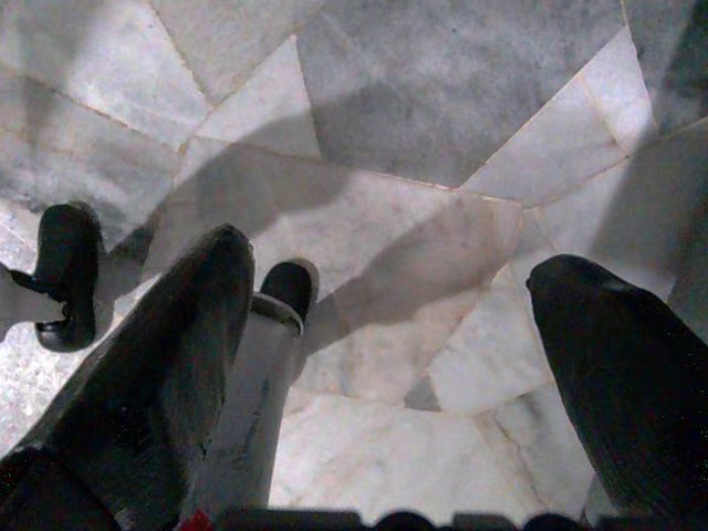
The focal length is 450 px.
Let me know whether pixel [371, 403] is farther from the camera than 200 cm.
No.
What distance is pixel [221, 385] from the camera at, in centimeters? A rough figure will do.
9 cm.
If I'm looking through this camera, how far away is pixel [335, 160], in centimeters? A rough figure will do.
62 cm.
